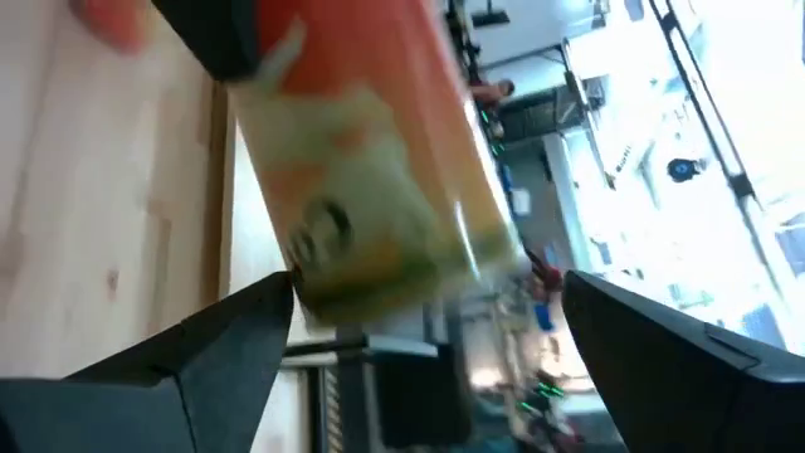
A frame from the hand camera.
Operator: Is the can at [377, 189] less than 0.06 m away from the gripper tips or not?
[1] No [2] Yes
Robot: 2
